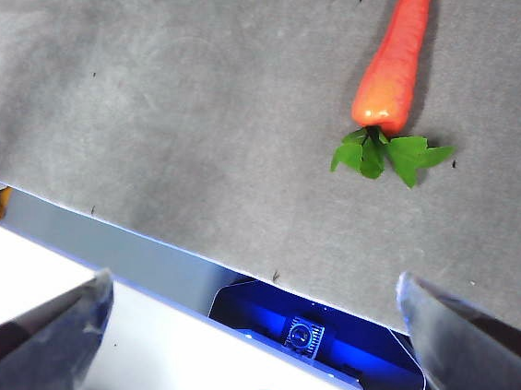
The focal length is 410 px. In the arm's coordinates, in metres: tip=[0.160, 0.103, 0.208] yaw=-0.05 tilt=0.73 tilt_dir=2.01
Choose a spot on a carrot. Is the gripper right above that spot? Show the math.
Carrot: pixel (394, 59)
Spot straight below the gripper: (359, 302)
Gap right in the picture ≈ 0.039 m
Gap up in the picture ≈ 0.174 m
Picture right, in the arm's axes = (cos(yaw), sin(yaw)) = (cos(-0.05), sin(-0.05)) = (0.999, -0.050)
Picture up, in the arm's axes = (-sin(yaw), cos(yaw)) = (0.050, 0.999)
Move = gap right · picture right + gap up · picture up = 0.039 · (0.999, -0.050) + 0.174 · (0.050, 0.999) = (0.048, 0.172) m
New position = tip + move = (0.160, 0.103) + (0.048, 0.172) = (0.208, 0.275) m
Distance to move = √(0.048² + 0.172²) = 0.179 m
Lined up (within 0.02 m)? 0.179 ≥ 0.02, so no
